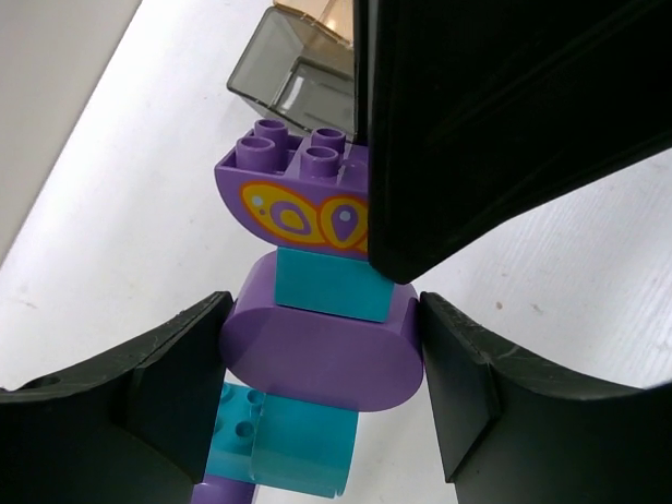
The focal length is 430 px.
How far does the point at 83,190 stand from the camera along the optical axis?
468 millimetres

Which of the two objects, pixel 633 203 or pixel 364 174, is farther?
pixel 633 203

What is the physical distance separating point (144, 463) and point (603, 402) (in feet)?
0.264

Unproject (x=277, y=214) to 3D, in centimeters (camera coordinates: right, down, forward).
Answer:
(-1.4, -0.9, 10.6)

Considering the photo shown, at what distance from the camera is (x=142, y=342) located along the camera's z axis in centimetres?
10.0

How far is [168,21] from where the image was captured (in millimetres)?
468

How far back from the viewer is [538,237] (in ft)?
1.083

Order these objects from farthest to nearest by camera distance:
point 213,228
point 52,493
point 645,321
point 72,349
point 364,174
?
point 72,349
point 213,228
point 645,321
point 364,174
point 52,493

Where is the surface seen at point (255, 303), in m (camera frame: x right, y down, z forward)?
(-0.023, 0.015, 0.125)

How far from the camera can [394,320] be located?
4.85 inches

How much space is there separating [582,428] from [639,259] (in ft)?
1.069

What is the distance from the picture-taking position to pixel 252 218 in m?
0.108

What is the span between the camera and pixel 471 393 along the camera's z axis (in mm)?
87

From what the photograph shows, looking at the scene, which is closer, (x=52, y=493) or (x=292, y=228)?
(x=52, y=493)

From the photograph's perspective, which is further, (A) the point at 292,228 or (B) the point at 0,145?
(B) the point at 0,145

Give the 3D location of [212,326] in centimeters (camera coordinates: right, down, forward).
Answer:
(-3.6, 2.2, 12.5)

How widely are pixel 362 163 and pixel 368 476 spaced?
0.308 m

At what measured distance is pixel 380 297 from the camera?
0.379 feet

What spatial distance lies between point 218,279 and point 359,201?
1.080ft

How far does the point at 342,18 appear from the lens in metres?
0.402

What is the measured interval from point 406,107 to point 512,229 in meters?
0.293

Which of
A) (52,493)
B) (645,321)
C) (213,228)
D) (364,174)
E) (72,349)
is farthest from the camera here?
(72,349)

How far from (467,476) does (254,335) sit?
0.069 meters
